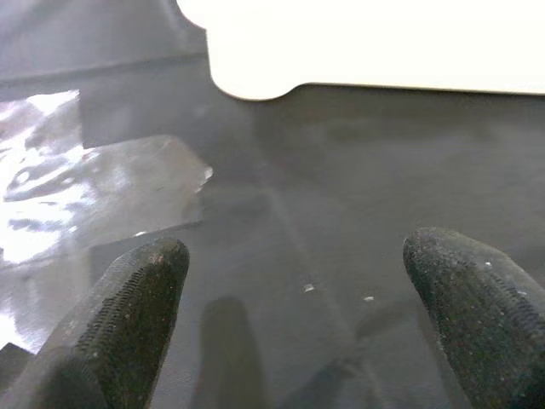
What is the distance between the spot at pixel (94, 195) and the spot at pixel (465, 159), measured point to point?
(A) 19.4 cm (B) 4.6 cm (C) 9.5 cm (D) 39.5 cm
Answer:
A
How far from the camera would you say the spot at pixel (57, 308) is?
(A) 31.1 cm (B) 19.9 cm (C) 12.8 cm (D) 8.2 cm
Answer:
C
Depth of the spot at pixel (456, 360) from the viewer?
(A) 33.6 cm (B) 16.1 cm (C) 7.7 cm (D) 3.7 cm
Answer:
C
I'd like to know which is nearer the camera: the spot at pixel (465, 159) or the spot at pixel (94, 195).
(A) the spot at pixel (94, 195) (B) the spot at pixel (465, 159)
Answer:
A
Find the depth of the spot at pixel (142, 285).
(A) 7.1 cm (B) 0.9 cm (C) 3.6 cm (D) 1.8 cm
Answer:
A
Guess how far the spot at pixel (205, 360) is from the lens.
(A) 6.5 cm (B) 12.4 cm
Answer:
B
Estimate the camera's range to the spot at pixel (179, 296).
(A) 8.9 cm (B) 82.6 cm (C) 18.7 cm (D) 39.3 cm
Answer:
A
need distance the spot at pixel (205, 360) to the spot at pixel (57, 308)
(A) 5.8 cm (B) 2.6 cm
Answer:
A
